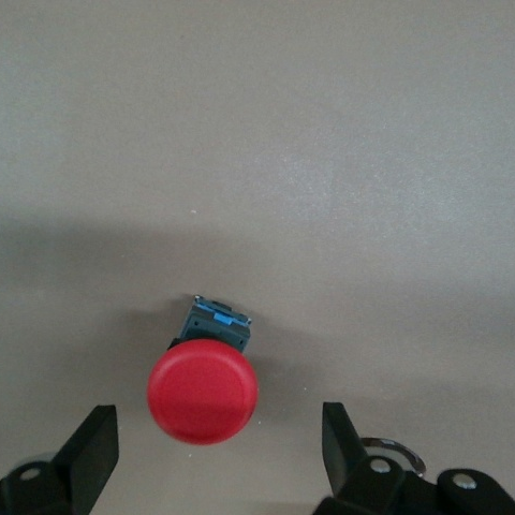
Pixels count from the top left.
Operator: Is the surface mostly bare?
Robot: Yes, most of the surface is empty.
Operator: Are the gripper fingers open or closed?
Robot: Open
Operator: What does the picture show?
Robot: A red mushroom-style push button with a blue-grey block behind it lies on a plain greyish surface, with black gripper fingers at the bottom edge.
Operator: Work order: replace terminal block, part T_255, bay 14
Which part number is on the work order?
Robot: T_255
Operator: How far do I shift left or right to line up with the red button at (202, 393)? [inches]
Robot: 0.3 inches to the left or so.
